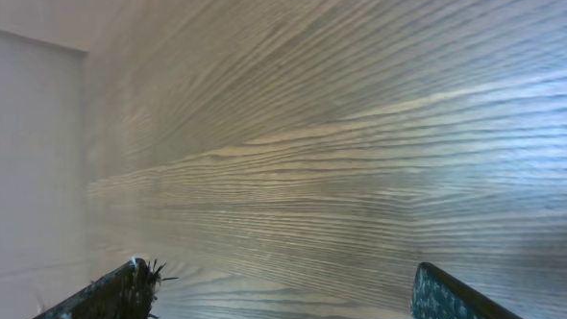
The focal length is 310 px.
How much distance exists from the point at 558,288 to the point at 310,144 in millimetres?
206

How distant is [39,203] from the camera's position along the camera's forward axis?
85.5 centimetres

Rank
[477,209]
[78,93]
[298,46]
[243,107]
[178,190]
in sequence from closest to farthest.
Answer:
1. [477,209]
2. [298,46]
3. [243,107]
4. [178,190]
5. [78,93]

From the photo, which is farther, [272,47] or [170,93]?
[170,93]

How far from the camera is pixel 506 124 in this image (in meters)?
0.193

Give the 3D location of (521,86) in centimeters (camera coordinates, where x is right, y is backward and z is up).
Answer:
(14.6, -18.8, 4.5)

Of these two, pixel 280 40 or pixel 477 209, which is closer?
pixel 477 209

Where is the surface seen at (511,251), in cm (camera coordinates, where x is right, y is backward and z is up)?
(14.2, -19.0, -5.7)

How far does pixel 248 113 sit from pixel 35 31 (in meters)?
0.783

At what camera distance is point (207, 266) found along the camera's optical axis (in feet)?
1.439

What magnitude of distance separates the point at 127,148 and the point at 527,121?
683mm

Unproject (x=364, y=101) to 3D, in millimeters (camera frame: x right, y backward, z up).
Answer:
(69, -265, 49)

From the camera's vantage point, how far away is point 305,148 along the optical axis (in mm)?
312

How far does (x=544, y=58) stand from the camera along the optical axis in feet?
0.593

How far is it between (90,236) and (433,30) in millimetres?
961

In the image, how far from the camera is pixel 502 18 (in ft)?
0.642

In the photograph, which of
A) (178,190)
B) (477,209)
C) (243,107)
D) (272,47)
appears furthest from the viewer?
(178,190)

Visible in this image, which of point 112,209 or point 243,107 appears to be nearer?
point 243,107

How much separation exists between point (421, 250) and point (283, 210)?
14.7 centimetres

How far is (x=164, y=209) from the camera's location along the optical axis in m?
0.536

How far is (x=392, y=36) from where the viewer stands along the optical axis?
248 millimetres

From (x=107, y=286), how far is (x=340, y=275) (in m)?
0.239

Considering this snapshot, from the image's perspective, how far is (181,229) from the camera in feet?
1.617
